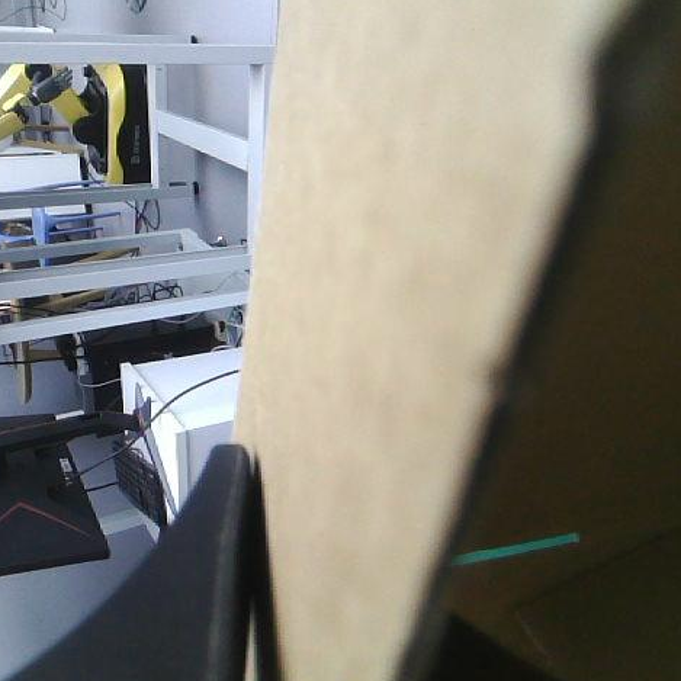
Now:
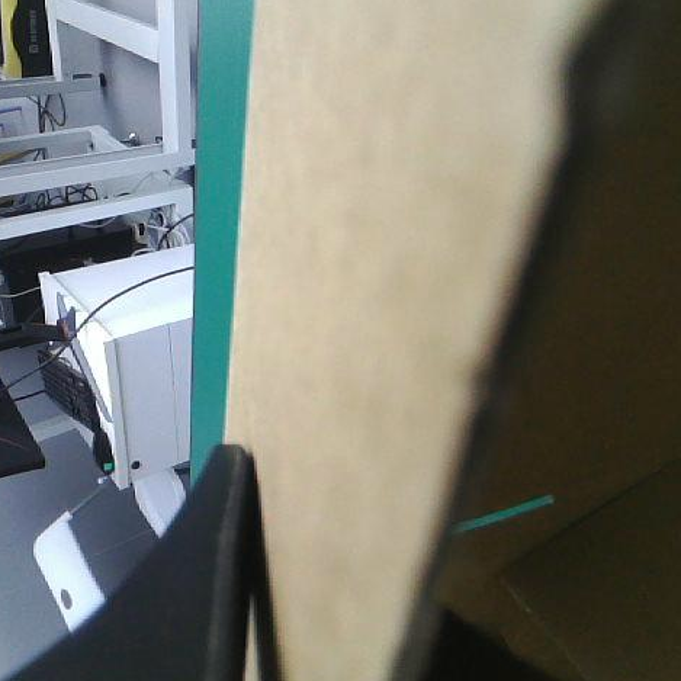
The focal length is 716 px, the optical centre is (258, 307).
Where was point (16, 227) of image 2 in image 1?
[104, 318]
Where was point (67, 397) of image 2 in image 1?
[137, 488]
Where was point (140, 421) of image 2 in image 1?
hidden
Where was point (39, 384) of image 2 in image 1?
[112, 473]
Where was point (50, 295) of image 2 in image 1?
[129, 385]
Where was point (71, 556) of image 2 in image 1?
hidden
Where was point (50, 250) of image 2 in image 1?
[133, 343]
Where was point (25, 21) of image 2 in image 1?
[130, 134]
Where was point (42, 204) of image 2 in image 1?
[131, 300]
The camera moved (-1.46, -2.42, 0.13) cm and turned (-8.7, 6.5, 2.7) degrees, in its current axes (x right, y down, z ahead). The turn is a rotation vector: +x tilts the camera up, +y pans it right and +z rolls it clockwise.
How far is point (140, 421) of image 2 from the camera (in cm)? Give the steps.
Match in image 1: hidden, so can't triangulate
Depth by eye ≈ 162.7 cm
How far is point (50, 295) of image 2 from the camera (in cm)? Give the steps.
Match in image 1: (129, 385)
Lens distortion: small
Corrected for the turn = (129, 385) rotated by (8.7, -6.5, -2.7) degrees = (45, 285)
Disparity in y = 285 - 295 = -10 px
Pixels from centre = 285 - 307 = -22 px
Depth = (focal length * move down - pixels from centre * move ahead) / disparity = (716 * (-2.42) - (-22) * 0.13) / (-10) = (-1732.72 - (-2.86)) / (-10) = -1729.86 / (-10) = 173.0 cm
